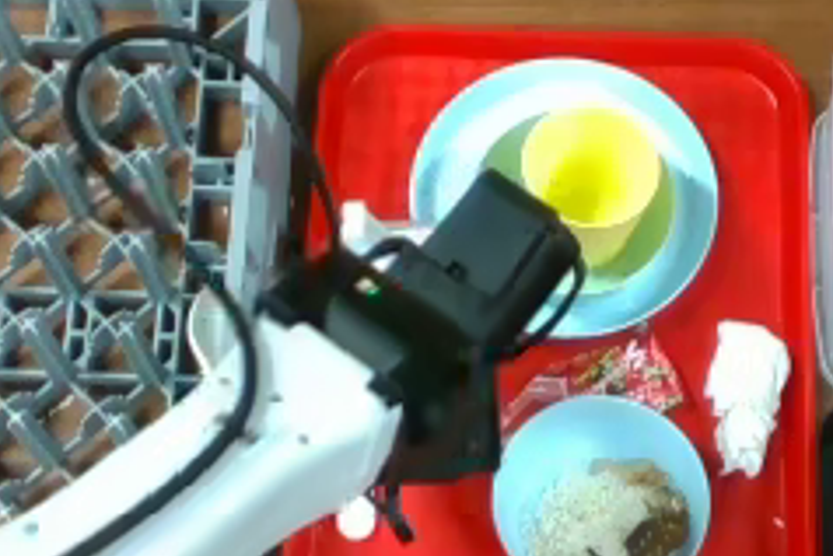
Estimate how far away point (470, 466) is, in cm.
76.2
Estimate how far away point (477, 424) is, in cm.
76.4
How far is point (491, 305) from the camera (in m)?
0.642
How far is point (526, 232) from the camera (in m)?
0.647
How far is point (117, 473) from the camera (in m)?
0.497
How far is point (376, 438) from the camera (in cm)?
55.5
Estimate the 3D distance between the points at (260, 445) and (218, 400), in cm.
2.3
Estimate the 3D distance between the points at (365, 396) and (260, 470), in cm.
5.3
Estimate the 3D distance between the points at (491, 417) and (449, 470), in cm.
3.2
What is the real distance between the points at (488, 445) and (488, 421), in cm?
1.2
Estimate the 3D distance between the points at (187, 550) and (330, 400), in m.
0.085
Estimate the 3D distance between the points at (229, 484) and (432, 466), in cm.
26.0
